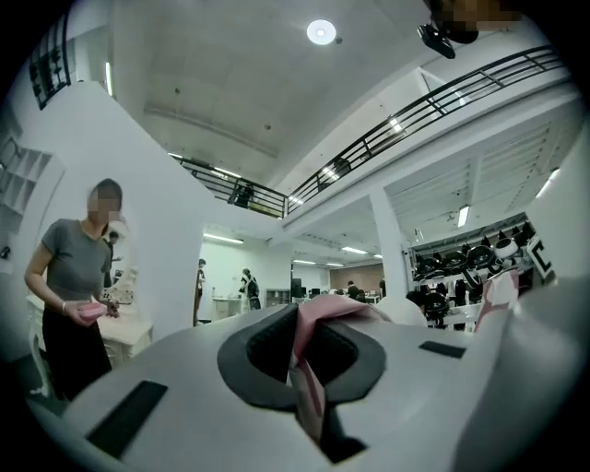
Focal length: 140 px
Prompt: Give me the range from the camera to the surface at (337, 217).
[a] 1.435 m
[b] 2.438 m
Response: b

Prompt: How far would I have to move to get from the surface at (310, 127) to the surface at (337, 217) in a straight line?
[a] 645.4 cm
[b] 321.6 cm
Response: b

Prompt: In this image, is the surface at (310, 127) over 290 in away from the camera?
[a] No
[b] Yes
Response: a

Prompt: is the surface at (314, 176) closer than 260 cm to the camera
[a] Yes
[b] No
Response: b

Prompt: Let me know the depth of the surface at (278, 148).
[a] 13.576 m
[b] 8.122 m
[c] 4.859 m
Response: c

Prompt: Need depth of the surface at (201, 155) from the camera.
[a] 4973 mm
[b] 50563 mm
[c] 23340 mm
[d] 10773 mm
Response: a

